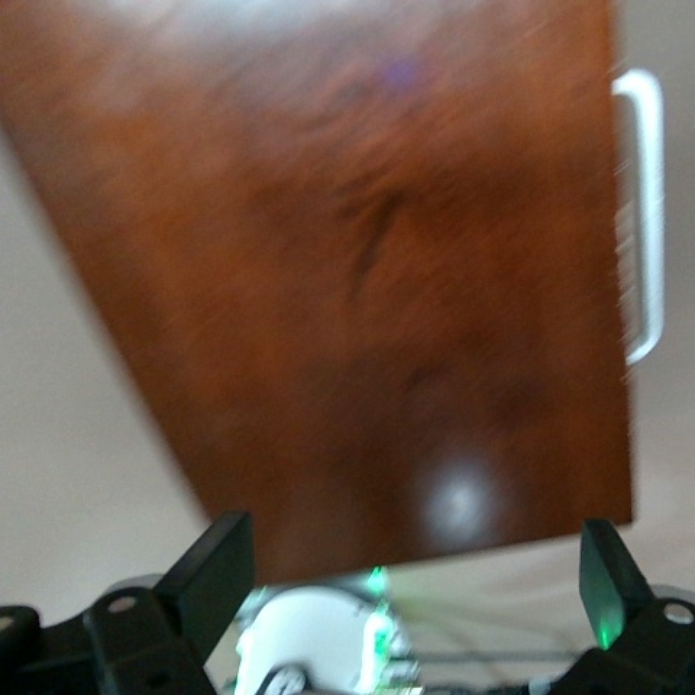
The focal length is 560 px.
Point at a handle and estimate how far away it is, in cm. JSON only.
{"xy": [636, 86], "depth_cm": 41.9}
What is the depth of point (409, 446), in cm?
31.6
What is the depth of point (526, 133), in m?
0.239
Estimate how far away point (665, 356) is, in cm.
53.2
